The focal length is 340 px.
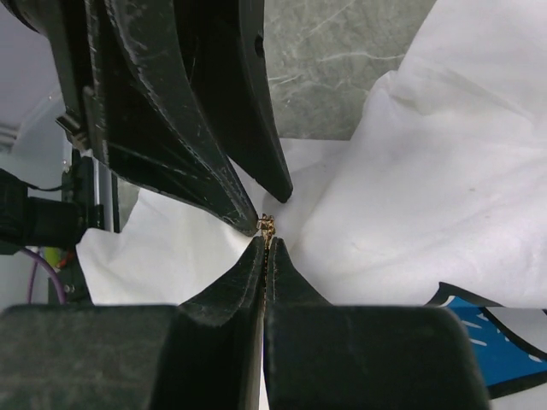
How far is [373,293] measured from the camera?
0.506 feet

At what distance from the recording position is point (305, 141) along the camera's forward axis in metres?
0.291

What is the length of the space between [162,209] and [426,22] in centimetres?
30.7

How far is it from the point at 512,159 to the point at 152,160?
0.197 metres

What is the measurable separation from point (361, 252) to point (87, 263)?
1.187 ft

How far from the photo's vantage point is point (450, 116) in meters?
0.210

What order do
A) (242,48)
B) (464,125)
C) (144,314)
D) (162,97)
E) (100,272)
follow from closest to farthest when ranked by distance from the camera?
(144,314), (162,97), (242,48), (464,125), (100,272)

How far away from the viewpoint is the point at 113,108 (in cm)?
13.0

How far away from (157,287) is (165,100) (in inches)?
11.23

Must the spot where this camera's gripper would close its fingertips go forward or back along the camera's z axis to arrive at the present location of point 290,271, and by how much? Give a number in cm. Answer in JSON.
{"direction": "back", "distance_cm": 4.8}

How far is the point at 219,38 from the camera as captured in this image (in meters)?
0.142

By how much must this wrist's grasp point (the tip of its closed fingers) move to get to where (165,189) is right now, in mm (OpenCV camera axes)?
(-51, -25, 17)

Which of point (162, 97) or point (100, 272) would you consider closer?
point (162, 97)

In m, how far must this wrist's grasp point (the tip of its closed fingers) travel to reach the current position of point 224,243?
0.166

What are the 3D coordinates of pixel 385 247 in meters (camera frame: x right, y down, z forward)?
(0.054, 0.022, 0.171)

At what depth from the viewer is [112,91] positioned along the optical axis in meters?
0.122

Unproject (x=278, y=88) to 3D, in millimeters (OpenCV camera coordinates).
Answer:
(-2, -110, 321)

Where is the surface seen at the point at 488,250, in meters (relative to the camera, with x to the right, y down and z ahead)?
(0.097, 0.022, 0.155)

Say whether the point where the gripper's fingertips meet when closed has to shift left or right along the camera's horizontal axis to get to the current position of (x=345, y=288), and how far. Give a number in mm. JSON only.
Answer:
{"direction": "right", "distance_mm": 37}

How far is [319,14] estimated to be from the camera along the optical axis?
0.310 m

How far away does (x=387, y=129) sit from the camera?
0.224 meters

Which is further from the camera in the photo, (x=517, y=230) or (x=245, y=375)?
(x=517, y=230)

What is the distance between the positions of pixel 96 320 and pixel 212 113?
0.504 ft

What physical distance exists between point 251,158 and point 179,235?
0.200m

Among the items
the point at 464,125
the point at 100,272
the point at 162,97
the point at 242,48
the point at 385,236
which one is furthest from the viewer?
the point at 100,272

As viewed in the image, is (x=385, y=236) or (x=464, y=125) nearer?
(x=385, y=236)

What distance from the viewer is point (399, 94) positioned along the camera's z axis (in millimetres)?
228
